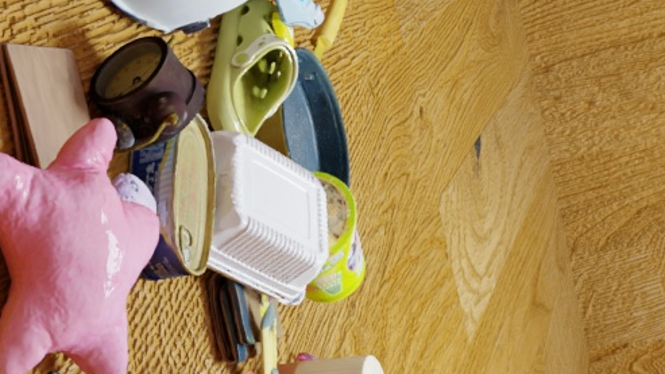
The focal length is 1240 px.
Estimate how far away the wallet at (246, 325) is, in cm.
119.2
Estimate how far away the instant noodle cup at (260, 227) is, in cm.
114.9
